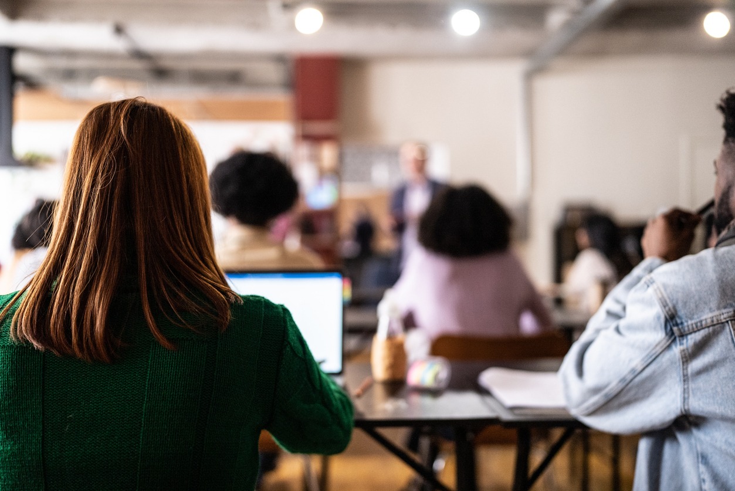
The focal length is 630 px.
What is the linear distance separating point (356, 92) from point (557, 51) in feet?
6.74

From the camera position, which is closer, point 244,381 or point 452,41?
point 244,381

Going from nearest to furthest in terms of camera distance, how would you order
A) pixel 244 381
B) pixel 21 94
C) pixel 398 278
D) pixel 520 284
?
pixel 244 381, pixel 520 284, pixel 398 278, pixel 21 94

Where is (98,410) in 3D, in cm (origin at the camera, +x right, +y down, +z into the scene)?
(-38, 23, 90)

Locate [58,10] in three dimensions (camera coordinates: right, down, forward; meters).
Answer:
(-2.65, -2.01, 5.43)

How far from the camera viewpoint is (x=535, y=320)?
2.54 metres

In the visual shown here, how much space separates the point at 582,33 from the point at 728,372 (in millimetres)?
4938

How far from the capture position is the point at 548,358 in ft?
6.80

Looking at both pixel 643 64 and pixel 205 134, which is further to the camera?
pixel 205 134

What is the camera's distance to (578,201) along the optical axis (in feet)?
22.0

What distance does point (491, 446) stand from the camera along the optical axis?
86.0 inches

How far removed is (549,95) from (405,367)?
558cm

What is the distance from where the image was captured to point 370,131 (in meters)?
6.74

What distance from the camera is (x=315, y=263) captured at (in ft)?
8.05

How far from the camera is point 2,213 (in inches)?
116

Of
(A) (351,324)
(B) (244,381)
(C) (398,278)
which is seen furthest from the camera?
(C) (398,278)

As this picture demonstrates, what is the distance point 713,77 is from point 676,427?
1030 mm

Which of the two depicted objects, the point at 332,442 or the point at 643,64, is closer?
the point at 332,442

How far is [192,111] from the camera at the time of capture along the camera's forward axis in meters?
8.34

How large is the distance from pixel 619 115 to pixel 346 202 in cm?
383

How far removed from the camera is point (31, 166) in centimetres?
279

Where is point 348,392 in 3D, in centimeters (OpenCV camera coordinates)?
(-5, 39, 166)

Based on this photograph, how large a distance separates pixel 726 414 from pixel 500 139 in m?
5.92
